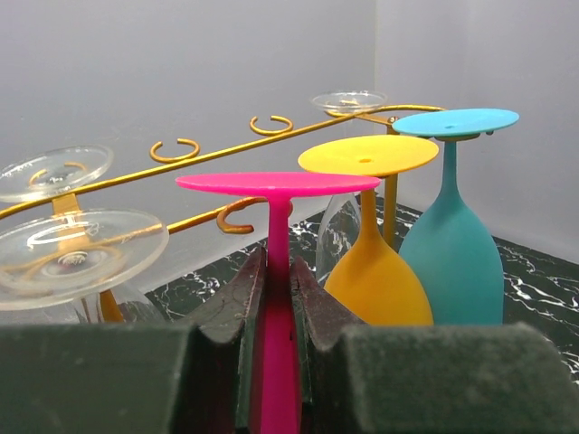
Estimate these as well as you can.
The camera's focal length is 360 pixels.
In this picture, how far from the camera is the point at x=281, y=207, in inches? Roughly is fine.
5 inches
Quick one: depth of the point at x=338, y=179, in inches? Roughly is fine.
5 inches
What's the additional depth of the point at x=428, y=221 compared with the point at x=561, y=372, in inches? Roughly is fine.
9 inches
How far is the point at x=509, y=29 from me, looking through this camera, in inches? Roughly is fine.
23 inches
What distance is the point at x=283, y=386 from the camera at, in inches? Roughly is fine.
5 inches
So how far away from us is the point at x=54, y=51 in this picture, in inches? Roughly is fine.
20 inches
Can you estimate how far the point at x=338, y=179 is from the point at x=509, y=29, in inches? Roughly is fine.
26 inches
Distance between the point at x=281, y=207 and the point at x=54, y=51 please
(Unit: inches) Roughly is fine.
22 inches
